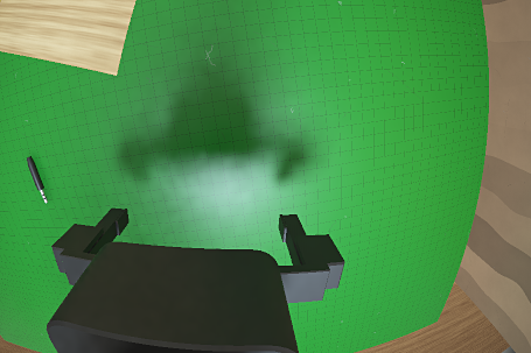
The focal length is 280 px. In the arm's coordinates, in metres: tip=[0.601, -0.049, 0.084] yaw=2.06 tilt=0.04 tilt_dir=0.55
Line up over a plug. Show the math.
Plug: pixel (36, 177)
Spot straight below the gripper: (206, 193)
Gap right in the picture ≈ -0.157 m
Gap up in the picture ≈ 0.008 m
Picture right, in the arm's axes = (cos(yaw), sin(yaw)) = (cos(2.06), sin(2.06)) = (-0.470, 0.883)
Picture up, in the arm's axes = (-sin(yaw), cos(yaw)) = (-0.883, -0.470)
Move = gap right × picture right + gap up × picture up = -0.157 × (-0.470, 0.883) + 0.008 × (-0.883, -0.470) = (0.067, -0.142) m
New position = tip + move = (0.601, -0.049) + (0.067, -0.142) = (0.668, -0.191) m
Distance to move = √(0.067² + (-0.142)²) = 0.157 m
Lined up to begin with (within 0.02 m)? 0.157 ≥ 0.02, so no
